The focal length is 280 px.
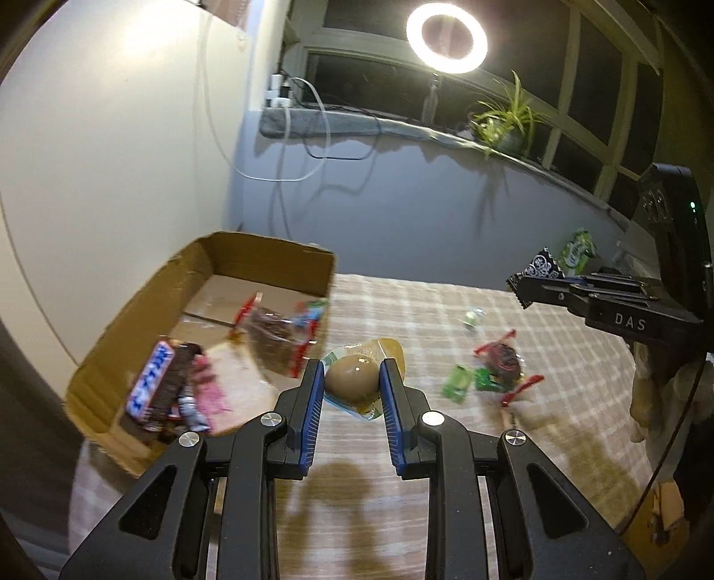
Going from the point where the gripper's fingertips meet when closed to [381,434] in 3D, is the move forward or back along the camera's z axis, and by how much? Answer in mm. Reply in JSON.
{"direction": "forward", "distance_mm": 75}

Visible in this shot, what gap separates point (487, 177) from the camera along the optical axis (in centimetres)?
67.7

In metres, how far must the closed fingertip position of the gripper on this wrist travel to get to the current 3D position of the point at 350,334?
0.158

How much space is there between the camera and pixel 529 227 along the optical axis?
0.777 meters

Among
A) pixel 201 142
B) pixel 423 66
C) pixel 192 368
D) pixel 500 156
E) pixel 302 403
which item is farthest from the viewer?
pixel 423 66

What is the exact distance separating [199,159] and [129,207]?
8.16 inches

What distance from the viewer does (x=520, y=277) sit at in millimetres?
177

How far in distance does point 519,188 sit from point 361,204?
504 mm

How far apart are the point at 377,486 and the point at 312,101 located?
1.503 m

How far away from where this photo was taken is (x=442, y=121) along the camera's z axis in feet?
3.892

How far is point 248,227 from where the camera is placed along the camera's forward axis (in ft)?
2.422

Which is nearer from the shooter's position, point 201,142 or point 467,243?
point 201,142

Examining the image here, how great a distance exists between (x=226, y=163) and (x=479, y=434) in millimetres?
634

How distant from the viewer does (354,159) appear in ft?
2.106

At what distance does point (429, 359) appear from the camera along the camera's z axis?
0.277 meters

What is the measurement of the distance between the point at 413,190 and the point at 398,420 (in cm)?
71.9

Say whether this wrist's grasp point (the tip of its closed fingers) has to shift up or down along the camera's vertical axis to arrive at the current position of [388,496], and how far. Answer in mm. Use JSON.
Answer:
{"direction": "down", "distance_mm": 113}

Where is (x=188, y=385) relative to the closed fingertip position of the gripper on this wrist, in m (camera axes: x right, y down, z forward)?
(-0.107, 0.023, 0.019)

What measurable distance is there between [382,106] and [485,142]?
0.814 m

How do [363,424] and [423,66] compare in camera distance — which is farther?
[423,66]

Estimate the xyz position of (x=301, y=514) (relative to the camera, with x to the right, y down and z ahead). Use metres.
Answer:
(-0.035, 0.151, 0.143)

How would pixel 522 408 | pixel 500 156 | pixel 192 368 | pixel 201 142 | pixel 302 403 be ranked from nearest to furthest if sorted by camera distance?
pixel 302 403, pixel 192 368, pixel 522 408, pixel 201 142, pixel 500 156

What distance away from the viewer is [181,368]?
14.2 centimetres

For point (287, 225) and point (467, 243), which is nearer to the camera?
point (287, 225)

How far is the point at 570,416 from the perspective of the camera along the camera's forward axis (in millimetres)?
226

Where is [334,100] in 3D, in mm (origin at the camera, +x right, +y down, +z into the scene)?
(-92, -997, 1138)

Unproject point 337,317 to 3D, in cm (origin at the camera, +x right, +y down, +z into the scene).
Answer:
(-1.7, 2.3, 30.5)
